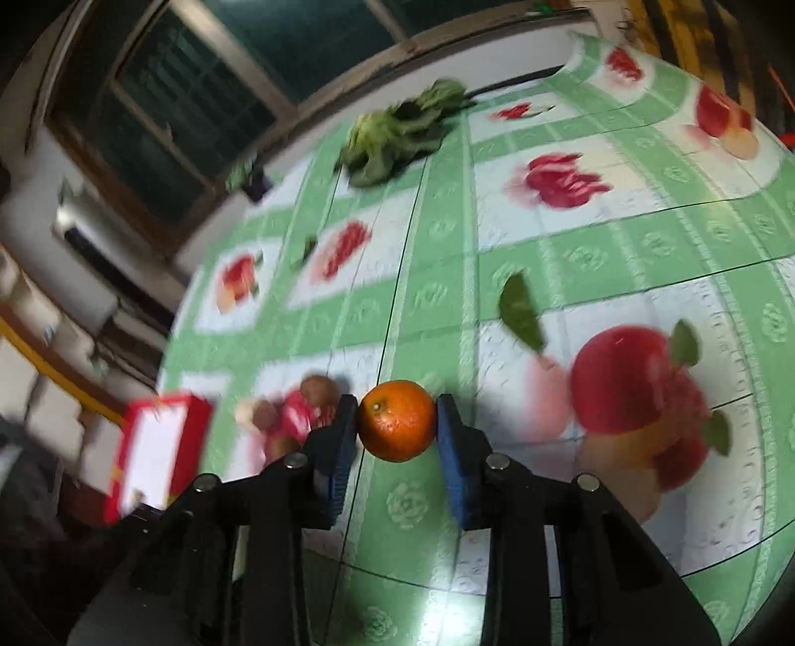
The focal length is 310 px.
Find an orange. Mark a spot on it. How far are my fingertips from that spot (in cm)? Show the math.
Where the fingertips would meet: pixel (396, 412), depth ≈ 12.9 cm
Orange: pixel (396, 413), depth ≈ 10.4 cm
Ahead = object depth − fingertip depth = 10.4 − 12.9 = -2.5 cm
Right of the fingertips ≈ 0.0 cm
Down from the fingertips ≈ -0.7 cm
Straight-line distance = √(ahead² + right² + down²) = √((-2.5)² + 0.0² + (-0.7)²) = 2.6 cm
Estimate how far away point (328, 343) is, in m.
0.224
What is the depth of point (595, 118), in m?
0.212
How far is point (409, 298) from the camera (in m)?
0.204
